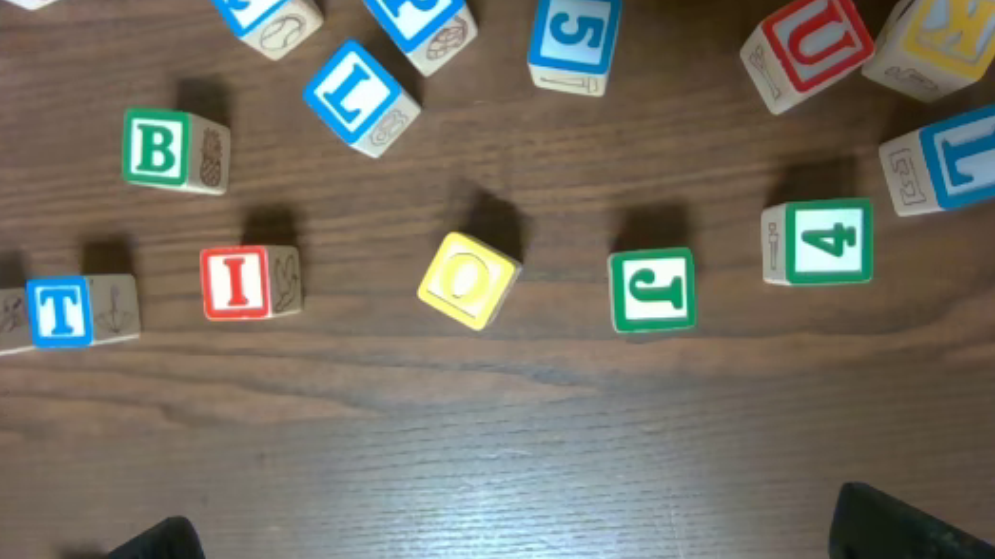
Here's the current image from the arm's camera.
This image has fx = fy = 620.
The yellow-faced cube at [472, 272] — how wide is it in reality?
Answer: about 3.0 centimeters
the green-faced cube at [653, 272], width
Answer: about 3.1 centimeters
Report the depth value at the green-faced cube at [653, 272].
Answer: about 23.0 centimeters
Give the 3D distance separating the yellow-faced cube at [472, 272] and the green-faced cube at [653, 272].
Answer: about 6.8 centimeters
